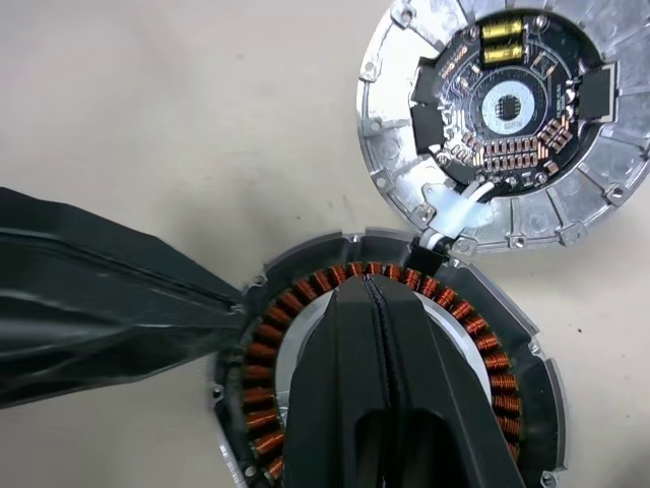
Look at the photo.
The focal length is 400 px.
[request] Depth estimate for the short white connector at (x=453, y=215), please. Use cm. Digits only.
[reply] 12.3
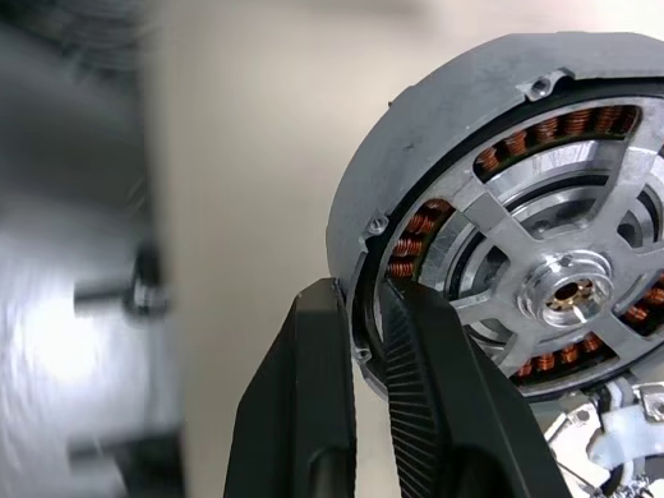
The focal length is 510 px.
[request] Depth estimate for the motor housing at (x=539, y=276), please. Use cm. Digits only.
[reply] 9.6
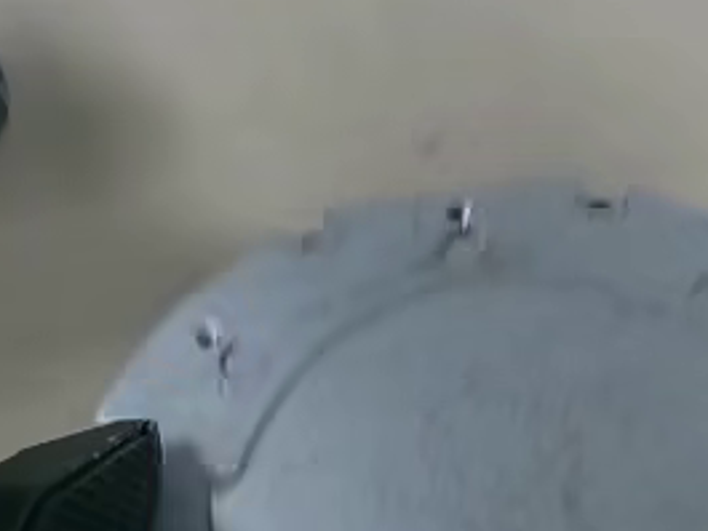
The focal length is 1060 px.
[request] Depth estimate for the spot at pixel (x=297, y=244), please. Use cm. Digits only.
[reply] 11.3
